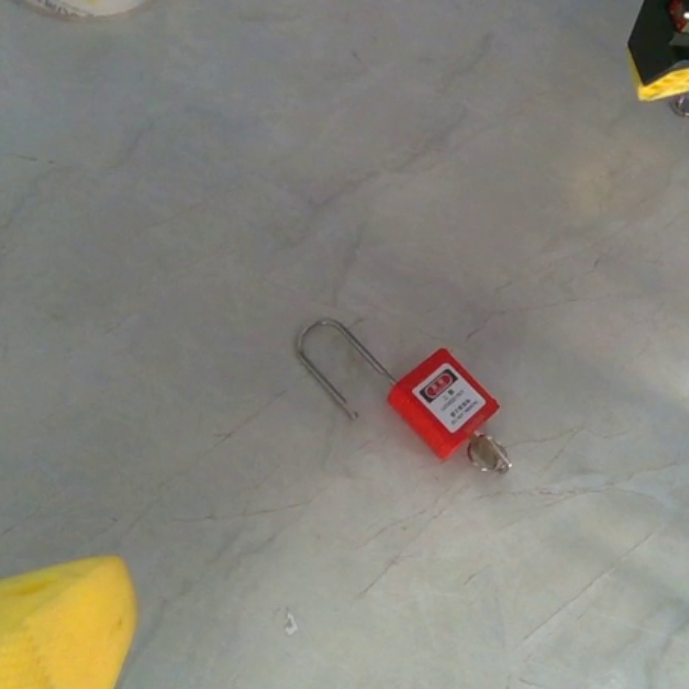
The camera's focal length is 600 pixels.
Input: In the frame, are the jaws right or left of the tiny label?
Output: left
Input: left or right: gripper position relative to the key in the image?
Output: left
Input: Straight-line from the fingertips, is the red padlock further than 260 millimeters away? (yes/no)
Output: no
